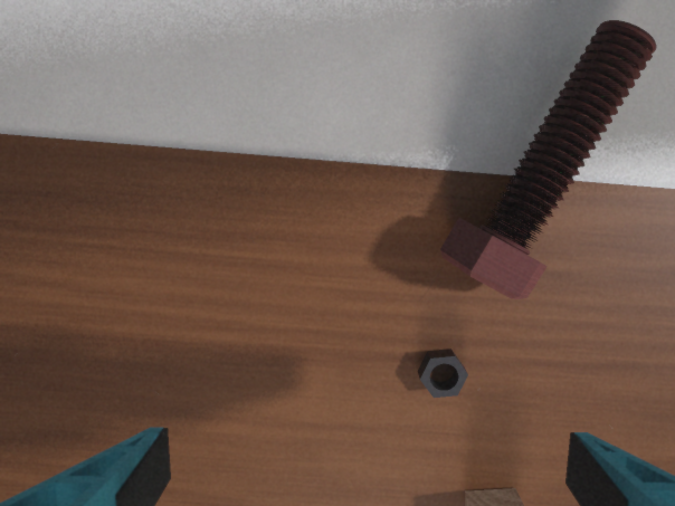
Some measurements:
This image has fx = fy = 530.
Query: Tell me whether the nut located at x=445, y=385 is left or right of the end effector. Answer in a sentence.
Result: Horizontally, the nut located at x=445, y=385 is offset from the gripper to the right.
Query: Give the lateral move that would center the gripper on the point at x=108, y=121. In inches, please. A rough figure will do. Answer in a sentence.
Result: I need to move sideways to line up with the point at x=108, y=121, and the move is 4 in left.
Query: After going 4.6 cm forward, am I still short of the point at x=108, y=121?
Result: Yes.
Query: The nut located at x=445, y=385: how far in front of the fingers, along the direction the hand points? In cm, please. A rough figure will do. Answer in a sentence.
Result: The approach depth from the fingertips to the nut located at x=445, y=385 is about 7 cm.
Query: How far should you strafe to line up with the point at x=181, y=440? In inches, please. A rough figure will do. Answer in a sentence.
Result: The side offset from the fingertips to the point at x=181, y=440 works out to 3 in left.
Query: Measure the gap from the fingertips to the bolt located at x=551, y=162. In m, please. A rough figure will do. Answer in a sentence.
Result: The gap between the jaw tips and the bolt located at x=551, y=162 is about 0.11 m.
